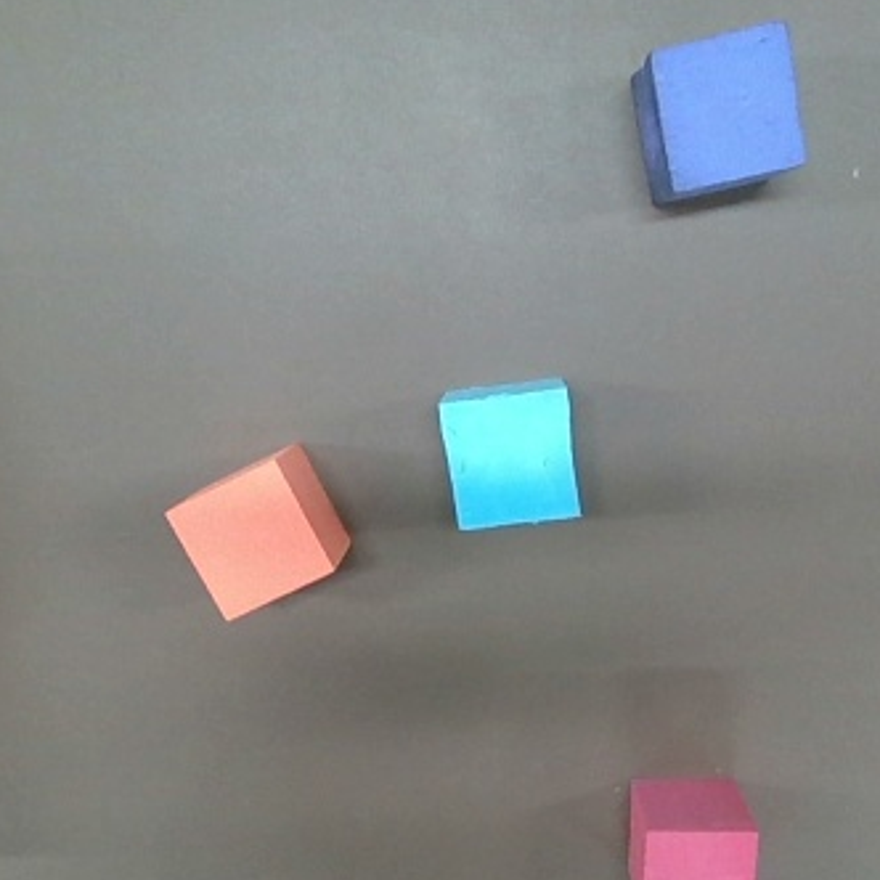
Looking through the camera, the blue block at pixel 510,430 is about 0.471 m away.
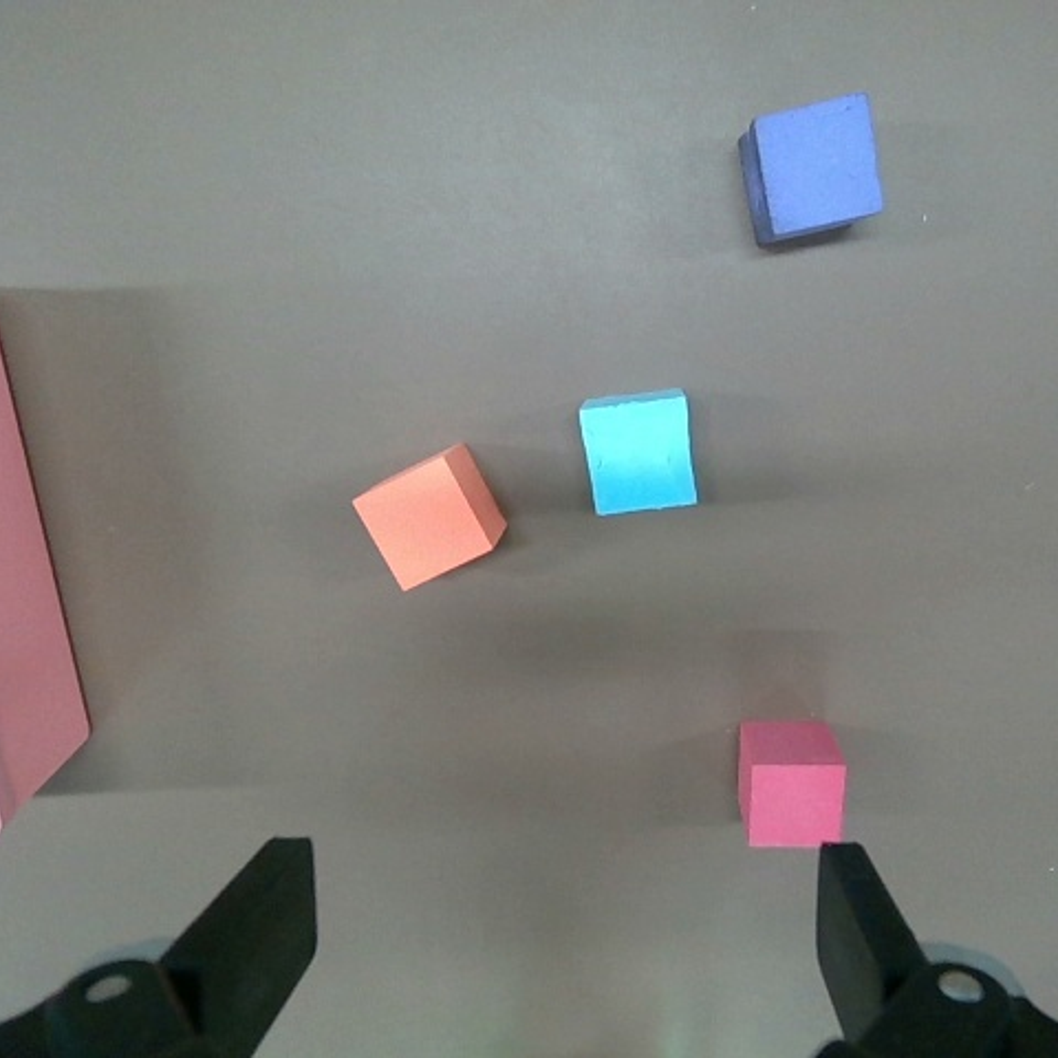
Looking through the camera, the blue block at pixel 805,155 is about 0.437 m away.
